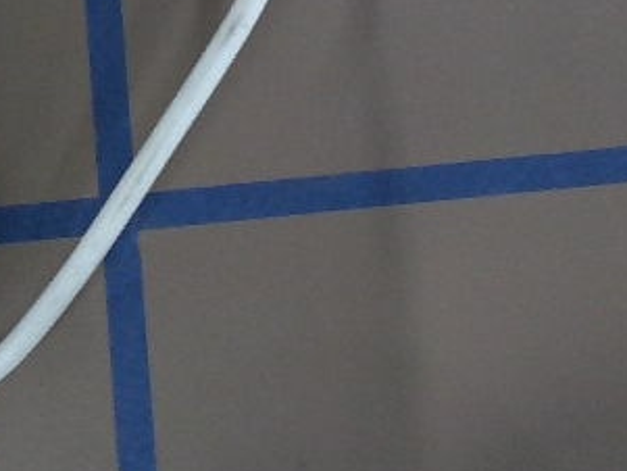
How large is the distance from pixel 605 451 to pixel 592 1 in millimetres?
123

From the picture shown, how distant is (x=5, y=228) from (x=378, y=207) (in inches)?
3.94

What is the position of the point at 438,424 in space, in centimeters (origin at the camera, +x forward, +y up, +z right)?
(26.6, -5.0, 3.3)

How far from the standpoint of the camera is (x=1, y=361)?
0.805 feet

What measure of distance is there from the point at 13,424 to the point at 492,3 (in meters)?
0.17

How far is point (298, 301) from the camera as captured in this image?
0.861ft

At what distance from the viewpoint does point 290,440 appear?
0.862 ft

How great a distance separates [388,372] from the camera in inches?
10.43

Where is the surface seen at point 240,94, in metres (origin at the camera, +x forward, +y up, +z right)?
(0.260, 0.038, -0.020)

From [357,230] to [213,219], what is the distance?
0.128ft

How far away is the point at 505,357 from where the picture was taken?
268mm

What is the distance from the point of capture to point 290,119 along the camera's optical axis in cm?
26.2

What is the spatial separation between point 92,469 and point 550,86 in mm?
161

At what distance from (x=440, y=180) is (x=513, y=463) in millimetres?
78

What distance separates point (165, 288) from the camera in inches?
10.21

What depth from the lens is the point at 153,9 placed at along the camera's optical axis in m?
0.26

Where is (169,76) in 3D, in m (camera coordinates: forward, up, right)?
(0.258, 0.043, -0.039)

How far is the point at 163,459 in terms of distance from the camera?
260 mm
